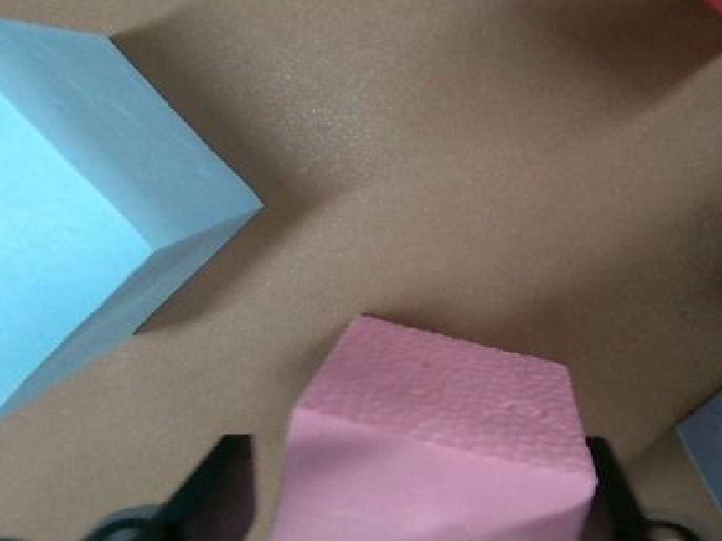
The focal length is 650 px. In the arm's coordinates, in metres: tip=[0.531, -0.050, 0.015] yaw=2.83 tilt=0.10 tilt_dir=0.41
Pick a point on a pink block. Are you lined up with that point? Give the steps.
Pink block: pixel (431, 499)
Where the gripper would land: (413, 482)
Gap right in the image ≈ 0.009 m
Gap up in the image ≈ 0.018 m (measured parallel to the ground, though from here the point appears below the landing spot)
Image right, in the arm's axes = (cos(yaw), sin(yaw)) = (cos(2.83), sin(2.83)) = (-0.952, 0.307)
Image up, in the arm's axes = (-sin(yaw), cos(yaw)) = (-0.307, -0.952)
Move = gap right · image right + gap up · image up = 0.009 · (-0.952, 0.307) + 0.018 · (-0.307, -0.952) = (-0.014, -0.014) m
Target = tip + move = (0.531, -0.050) + (-0.014, -0.014) = (0.517, -0.064) m
Length of the move = √((-0.014)² + (-0.014)²) = 0.01980 m
Lined up (within 0.02 m)? 0.01980 < 0.02, so yes
